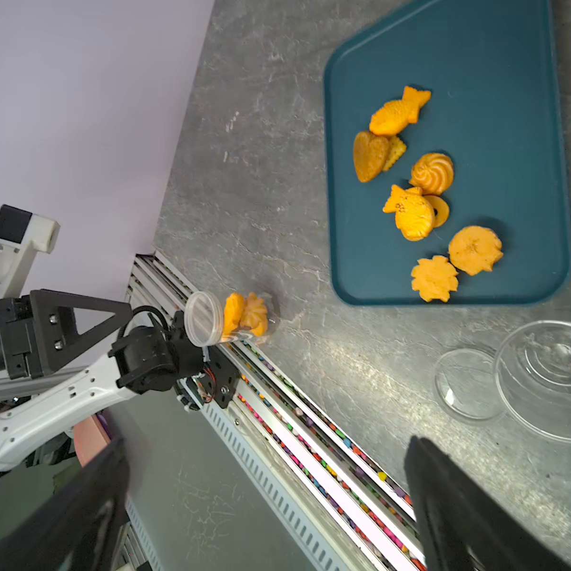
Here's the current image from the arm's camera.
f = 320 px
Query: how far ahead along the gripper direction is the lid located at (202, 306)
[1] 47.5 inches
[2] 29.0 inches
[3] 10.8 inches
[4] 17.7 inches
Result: 3
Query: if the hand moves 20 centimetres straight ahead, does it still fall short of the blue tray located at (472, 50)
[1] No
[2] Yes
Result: 2
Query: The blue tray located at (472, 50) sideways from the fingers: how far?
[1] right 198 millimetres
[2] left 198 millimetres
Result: 1
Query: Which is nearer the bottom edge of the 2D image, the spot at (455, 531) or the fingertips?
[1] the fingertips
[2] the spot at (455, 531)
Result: 2
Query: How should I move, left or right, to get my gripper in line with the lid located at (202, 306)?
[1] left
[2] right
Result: 1
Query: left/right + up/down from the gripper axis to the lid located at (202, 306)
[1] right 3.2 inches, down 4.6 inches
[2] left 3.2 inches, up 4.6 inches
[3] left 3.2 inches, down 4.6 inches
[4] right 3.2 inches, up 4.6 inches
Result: 3
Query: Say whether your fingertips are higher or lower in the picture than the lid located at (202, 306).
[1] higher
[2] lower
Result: 2
